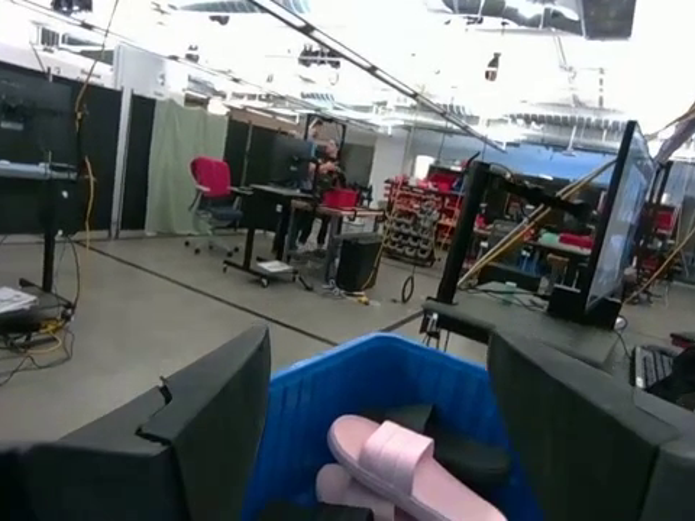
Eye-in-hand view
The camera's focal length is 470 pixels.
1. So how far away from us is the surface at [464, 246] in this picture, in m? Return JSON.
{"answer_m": 1.237}
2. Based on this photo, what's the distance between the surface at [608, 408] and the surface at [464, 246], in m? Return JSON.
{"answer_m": 1.200}
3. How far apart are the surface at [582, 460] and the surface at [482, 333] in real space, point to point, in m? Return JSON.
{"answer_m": 1.178}
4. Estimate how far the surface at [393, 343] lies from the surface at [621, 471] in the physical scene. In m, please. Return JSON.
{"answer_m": 0.737}
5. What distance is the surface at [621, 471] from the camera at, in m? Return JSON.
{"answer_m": 0.064}
